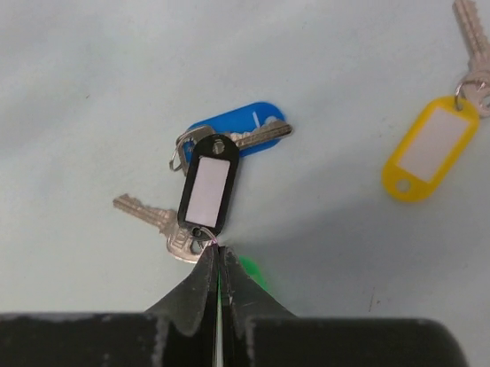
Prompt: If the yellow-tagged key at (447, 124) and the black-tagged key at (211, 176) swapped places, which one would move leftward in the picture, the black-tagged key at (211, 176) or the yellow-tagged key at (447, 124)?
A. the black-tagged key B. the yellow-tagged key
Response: B

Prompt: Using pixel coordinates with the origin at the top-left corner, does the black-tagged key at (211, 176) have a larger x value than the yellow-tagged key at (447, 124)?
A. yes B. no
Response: B

